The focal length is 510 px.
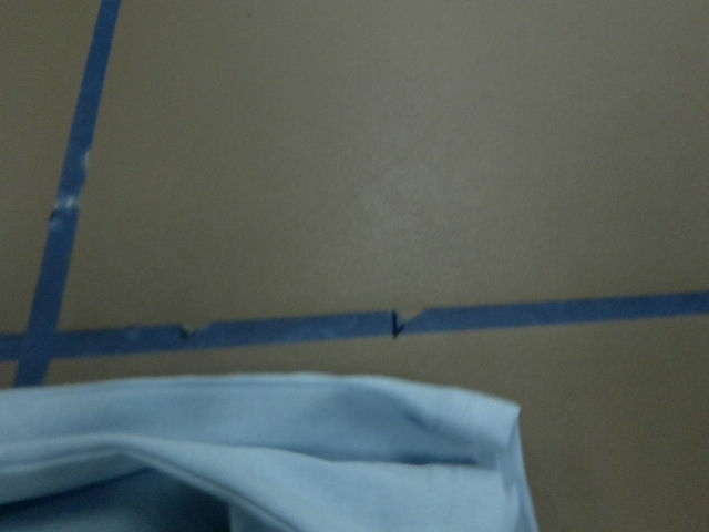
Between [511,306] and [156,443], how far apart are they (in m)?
0.136

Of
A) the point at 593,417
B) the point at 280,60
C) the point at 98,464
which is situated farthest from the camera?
the point at 280,60

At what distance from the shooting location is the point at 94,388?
16.8 cm

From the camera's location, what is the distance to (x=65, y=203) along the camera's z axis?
0.208 metres

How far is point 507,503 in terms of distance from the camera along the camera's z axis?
159 millimetres

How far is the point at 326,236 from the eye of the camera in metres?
0.212

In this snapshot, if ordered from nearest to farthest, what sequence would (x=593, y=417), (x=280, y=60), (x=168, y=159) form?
(x=593, y=417), (x=168, y=159), (x=280, y=60)

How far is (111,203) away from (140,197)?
1.1 centimetres

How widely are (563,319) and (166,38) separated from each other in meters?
0.238

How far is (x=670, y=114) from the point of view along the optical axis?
10.72 inches

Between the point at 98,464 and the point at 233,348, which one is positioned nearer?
the point at 98,464

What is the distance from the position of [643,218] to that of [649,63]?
0.120 meters

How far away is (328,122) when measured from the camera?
0.809 feet

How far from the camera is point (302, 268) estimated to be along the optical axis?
0.665 feet

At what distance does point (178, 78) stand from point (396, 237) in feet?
0.451

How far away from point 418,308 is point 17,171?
176mm

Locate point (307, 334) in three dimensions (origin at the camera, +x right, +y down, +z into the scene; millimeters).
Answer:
(-18, 26, 188)

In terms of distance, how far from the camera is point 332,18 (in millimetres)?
289

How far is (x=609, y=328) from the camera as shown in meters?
0.201

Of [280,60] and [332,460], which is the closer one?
[332,460]

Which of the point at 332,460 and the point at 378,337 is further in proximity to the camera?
the point at 378,337

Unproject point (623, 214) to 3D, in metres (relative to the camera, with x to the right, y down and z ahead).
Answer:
(0.122, -0.023, 0.233)

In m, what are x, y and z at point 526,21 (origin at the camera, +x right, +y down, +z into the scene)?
(0.102, -0.144, 0.304)
